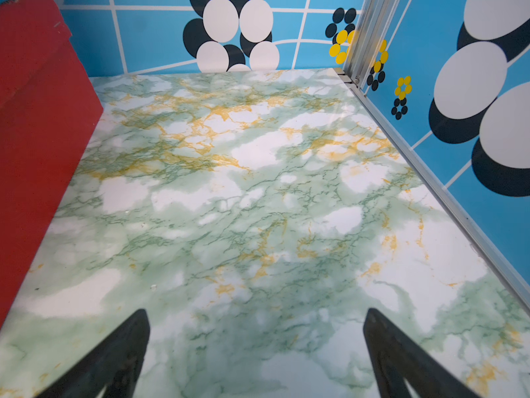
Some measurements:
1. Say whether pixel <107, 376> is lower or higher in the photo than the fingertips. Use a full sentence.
Pixel <107, 376> is lower in the photo.
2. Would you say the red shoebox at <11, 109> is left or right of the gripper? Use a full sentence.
The lateral correction needed for the red shoebox at <11, 109> is to the left.
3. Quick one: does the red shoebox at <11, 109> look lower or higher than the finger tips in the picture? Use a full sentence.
The red shoebox at <11, 109> is higher in the picture.
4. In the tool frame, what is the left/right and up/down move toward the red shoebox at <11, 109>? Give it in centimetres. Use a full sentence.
The in-plane displacement from the gripper axis to the red shoebox at <11, 109> amounts to 16.8cm to the left and 6.8cm up.
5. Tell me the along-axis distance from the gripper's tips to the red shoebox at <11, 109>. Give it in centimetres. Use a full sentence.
The forward offset of the red shoebox at <11, 109> from the gripper's fingertips along the gripper's pointing direction is 9.9cm.
